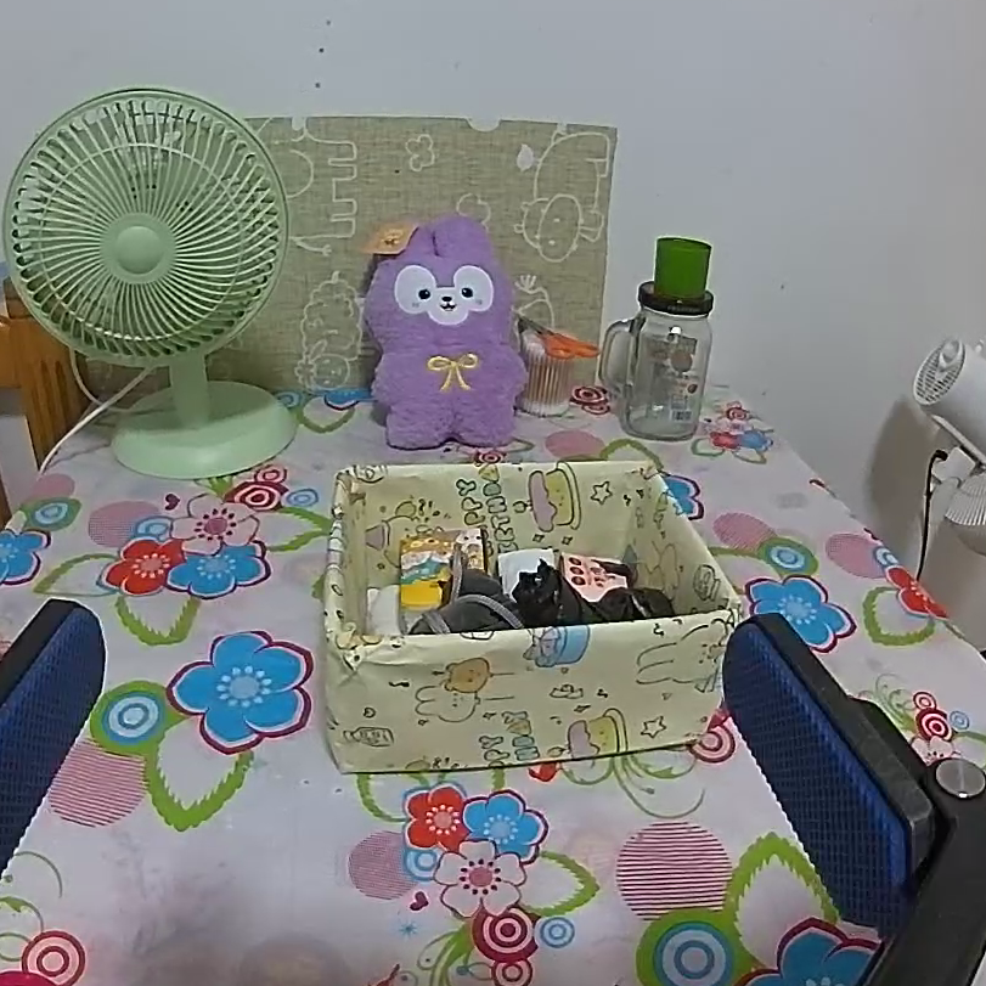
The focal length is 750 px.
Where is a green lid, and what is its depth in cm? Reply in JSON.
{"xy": [681, 270], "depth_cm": 64.9}
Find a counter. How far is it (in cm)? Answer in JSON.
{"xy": [281, 980], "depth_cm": 24.0}
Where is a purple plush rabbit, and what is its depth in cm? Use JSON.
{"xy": [448, 336], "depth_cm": 67.4}
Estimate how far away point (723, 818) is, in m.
0.31
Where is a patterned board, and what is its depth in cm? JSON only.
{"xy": [524, 190], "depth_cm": 74.7}
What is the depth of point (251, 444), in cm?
66.2
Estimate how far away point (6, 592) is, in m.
0.47
